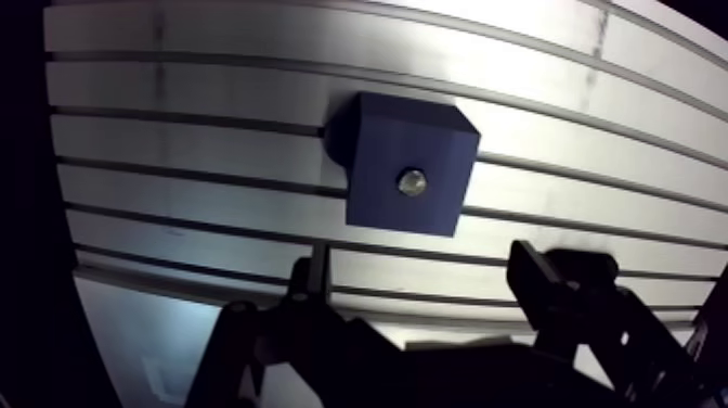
How much distance separates the camera from the blue block located at <379, 152>? (Unit: inches)
9.8 inches.

How much distance separates the camera from the surface at <164, 105>? (Unit: inches)
12.0 inches.

How much distance separates the camera from the surface at <495, 283>? (Unit: inches)
15.2 inches.

How much distance separates the camera from the surface at <93, 295>? (Unit: inches)
15.3 inches.

How much distance separates the camera from the surface at <573, 187>? (Unit: inches)
13.1 inches.

How much distance separates the camera from the surface at <220, 164>? (Unit: inches)
13.0 inches.

